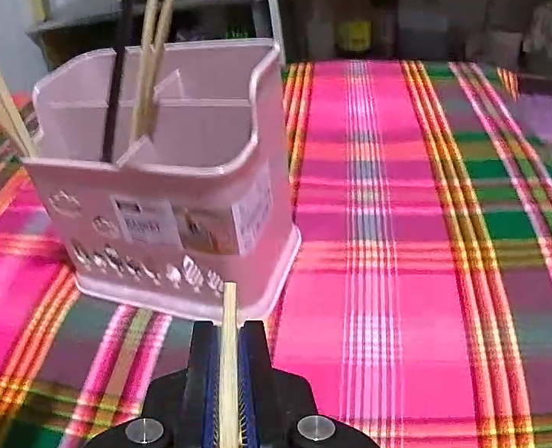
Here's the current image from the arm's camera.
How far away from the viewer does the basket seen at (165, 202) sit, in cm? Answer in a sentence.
Relative to the camera, the basket seen at (165, 202) sits at a depth of 23.2 centimeters.

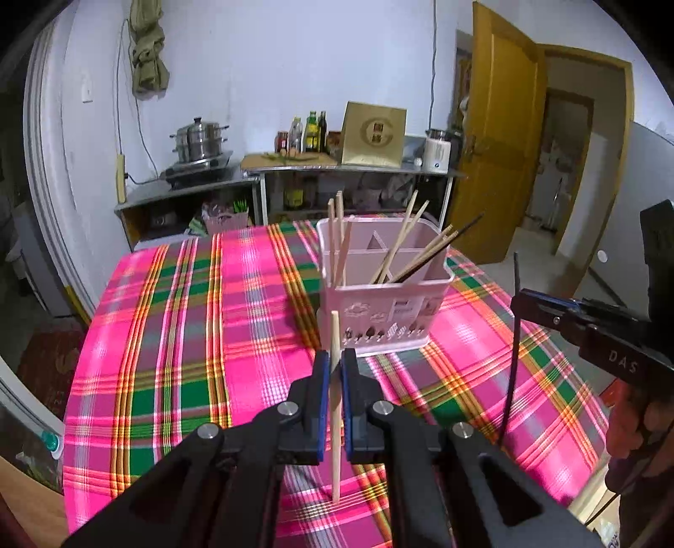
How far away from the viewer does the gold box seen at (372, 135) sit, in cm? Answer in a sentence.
Relative to the camera, the gold box seen at (372, 135) sits at a depth of 102.6 centimeters.

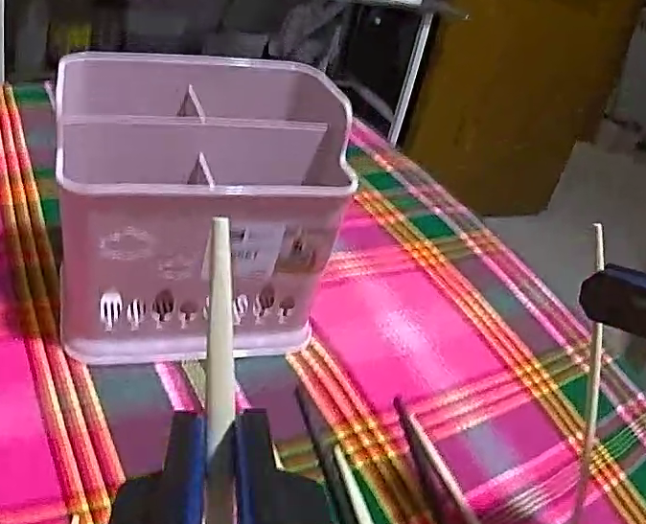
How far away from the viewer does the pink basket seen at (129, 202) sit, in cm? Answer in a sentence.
Relative to the camera, the pink basket seen at (129, 202) sits at a depth of 25.0 centimeters.

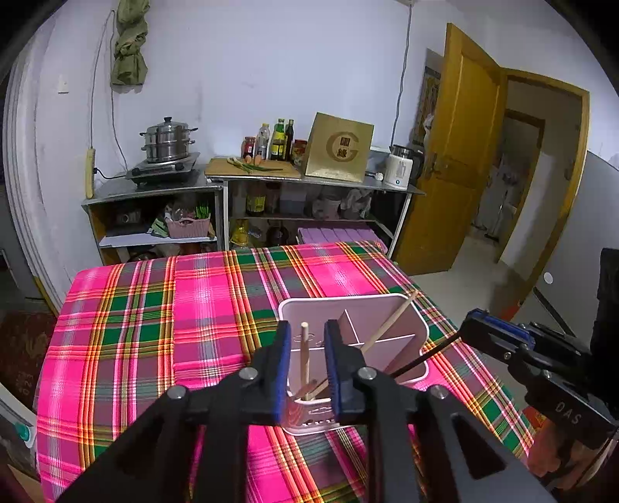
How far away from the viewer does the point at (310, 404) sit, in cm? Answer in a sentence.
Relative to the camera, the point at (310, 404) sits at a depth of 17.5 centimeters.

